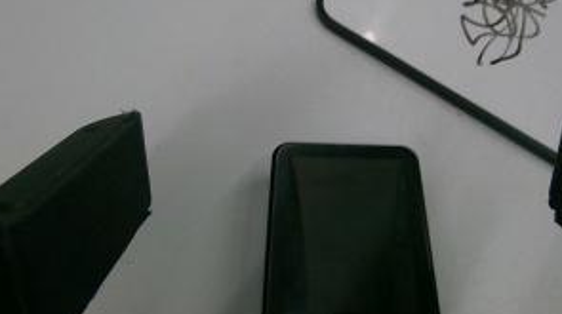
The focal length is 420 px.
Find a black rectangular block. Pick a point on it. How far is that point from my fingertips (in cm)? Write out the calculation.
Where the fingertips would meet: at (347, 126), depth ≈ 11.4 cm
Black rectangular block: at (347, 238), depth ≈ 12.4 cm
Forward = object depth − fingertip depth = 12.4 − 11.4 = 1.0 cm
Right of the fingertips ≈ 0.1 cm
Down from the fingertips ≈ 3.4 cm
Total distance = √(forward² + right² + down²) = √(1.0² + 0.1² + 3.4²) = 3.5 cm
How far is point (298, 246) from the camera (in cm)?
12.2
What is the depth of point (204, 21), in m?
0.20
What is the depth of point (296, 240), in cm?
12.3
